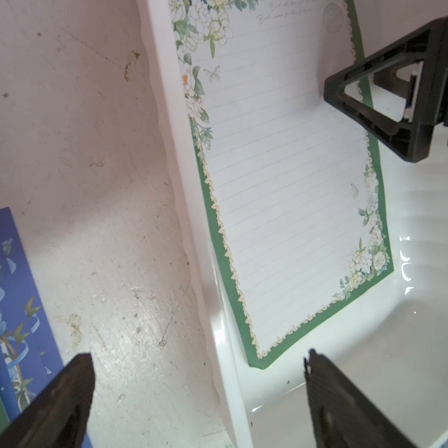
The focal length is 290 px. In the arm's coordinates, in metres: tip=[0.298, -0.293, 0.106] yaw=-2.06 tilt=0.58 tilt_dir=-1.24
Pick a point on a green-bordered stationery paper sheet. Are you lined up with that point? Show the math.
Green-bordered stationery paper sheet: at (266, 27)
Going straight down, the gripper lands at: (137, 287)
Offset right in the image: about 0.089 m
Offset up in the image: about 0.158 m
Image right, in the arm's axes = (cos(yaw), sin(yaw)) = (cos(-2.06), sin(-2.06)) = (-0.470, -0.883)
Image up, in the arm's axes = (-sin(yaw), cos(yaw)) = (0.883, -0.470)
Move = offset right * image right + offset up * image up = 0.089 * (-0.470, -0.883) + 0.158 * (0.883, -0.470) = (0.098, -0.153) m
Goal = tip + move = (0.298, -0.293) + (0.098, -0.153) = (0.396, -0.446) m
Length of the move = sqrt(0.098^2 + (-0.153)^2) = 0.182 m
Lined up (within 0.02 m)? 0.182 >= 0.02, so no
